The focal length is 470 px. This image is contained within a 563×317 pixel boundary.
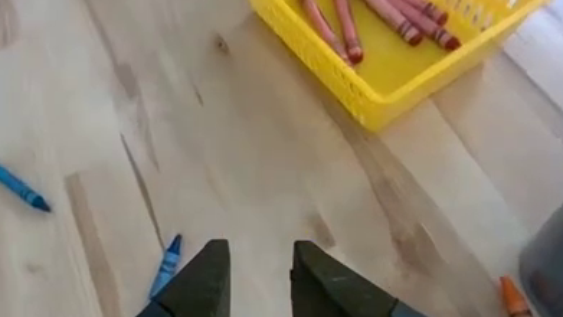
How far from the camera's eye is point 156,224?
0.858 feet

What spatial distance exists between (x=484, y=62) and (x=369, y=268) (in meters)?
0.143

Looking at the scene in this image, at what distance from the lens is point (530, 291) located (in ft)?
0.761

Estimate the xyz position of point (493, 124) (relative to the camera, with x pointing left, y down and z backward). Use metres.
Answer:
(-0.116, -0.018, -0.275)

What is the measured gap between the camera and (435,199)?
258mm

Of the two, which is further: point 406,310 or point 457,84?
point 457,84

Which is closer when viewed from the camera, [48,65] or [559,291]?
[559,291]

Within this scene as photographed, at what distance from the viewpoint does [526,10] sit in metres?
0.236

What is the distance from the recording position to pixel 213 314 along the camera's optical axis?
0.225 ft

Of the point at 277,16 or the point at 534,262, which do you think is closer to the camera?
the point at 534,262

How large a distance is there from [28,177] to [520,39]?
12.33 inches

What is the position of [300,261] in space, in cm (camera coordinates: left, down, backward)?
(-0.4, 2.1, -9.4)

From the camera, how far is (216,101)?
0.296m

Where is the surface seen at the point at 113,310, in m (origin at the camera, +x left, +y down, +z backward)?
(0.091, 0.082, -0.241)

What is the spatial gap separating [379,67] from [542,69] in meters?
0.090

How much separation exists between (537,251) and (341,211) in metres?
0.091

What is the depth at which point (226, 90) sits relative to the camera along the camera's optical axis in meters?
0.299

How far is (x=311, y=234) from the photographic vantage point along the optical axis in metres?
0.254

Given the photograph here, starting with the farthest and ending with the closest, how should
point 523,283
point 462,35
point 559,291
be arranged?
point 462,35, point 523,283, point 559,291

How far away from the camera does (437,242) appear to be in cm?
24.8

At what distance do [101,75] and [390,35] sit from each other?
0.627 feet

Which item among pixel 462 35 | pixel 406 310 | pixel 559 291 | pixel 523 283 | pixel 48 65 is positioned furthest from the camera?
pixel 48 65

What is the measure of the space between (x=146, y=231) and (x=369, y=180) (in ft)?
0.422
